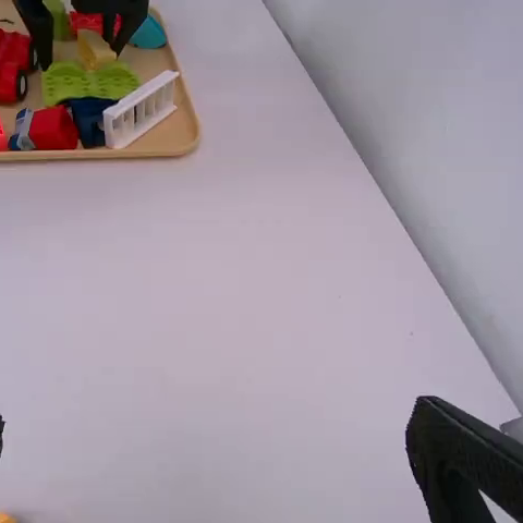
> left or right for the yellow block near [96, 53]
The yellow block near [96, 53]? left.
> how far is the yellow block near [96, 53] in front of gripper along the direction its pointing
Approximately 402 mm.
